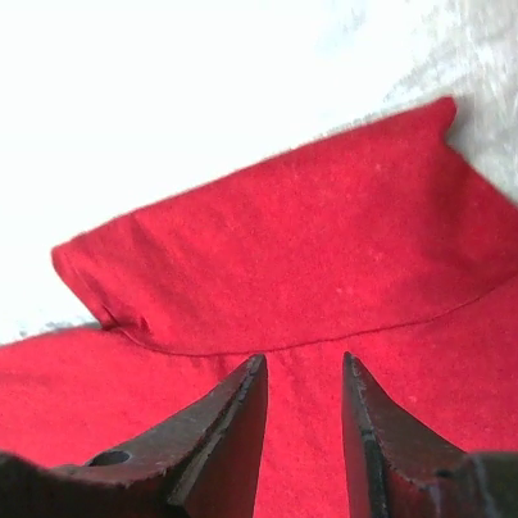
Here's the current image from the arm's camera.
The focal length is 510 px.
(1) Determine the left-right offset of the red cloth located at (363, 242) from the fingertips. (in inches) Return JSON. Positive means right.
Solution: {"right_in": 0.9}
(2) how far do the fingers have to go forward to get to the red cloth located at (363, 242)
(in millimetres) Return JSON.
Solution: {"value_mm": 78}
